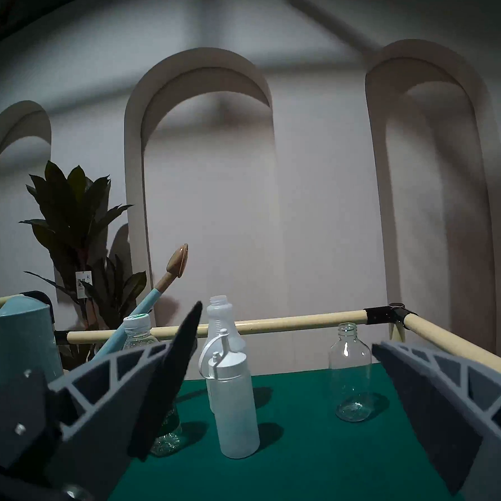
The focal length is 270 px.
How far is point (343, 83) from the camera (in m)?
1.350
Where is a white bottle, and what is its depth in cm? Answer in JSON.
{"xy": [228, 380], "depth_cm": 31.0}
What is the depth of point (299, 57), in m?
1.341
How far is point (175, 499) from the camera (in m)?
0.248
